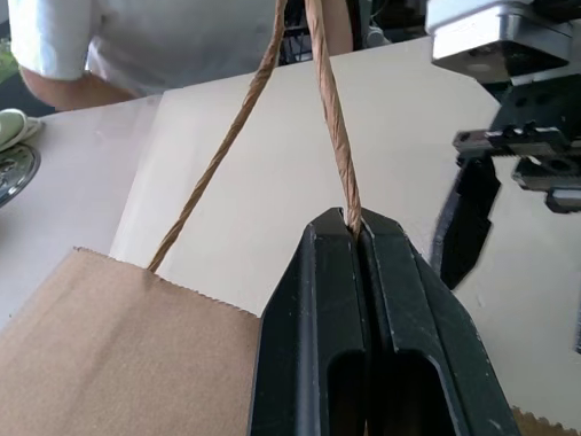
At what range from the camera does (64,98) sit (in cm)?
68.5

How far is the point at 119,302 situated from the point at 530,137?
0.155m

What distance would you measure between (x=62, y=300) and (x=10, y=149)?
0.571 m

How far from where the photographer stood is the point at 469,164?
8.05 inches

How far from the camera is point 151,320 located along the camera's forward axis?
0.117 meters

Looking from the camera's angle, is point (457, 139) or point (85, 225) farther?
point (85, 225)

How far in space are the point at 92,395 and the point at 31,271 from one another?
1.142 feet

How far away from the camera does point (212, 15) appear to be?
65.4 centimetres

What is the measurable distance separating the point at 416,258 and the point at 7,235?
480mm

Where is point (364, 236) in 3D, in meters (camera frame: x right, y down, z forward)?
(0.013, 0.003, 0.080)

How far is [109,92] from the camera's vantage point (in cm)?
72.9

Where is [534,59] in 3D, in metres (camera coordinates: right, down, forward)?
(0.086, -0.056, 0.152)

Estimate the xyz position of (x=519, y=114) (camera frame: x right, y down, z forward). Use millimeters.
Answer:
(93, -42, 176)

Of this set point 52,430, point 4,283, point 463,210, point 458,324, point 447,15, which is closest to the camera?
point 458,324

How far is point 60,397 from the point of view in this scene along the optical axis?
0.345 ft

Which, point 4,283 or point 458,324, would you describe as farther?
point 4,283

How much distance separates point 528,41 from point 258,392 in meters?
0.142

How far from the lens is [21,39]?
62.2 centimetres

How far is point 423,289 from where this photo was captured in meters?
0.068

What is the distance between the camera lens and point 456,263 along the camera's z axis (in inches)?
8.07

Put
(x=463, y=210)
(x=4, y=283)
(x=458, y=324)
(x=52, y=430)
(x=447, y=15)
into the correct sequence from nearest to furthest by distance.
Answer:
(x=458, y=324) → (x=52, y=430) → (x=447, y=15) → (x=463, y=210) → (x=4, y=283)

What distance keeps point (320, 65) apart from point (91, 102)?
70.5 centimetres

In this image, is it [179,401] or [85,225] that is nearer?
[179,401]
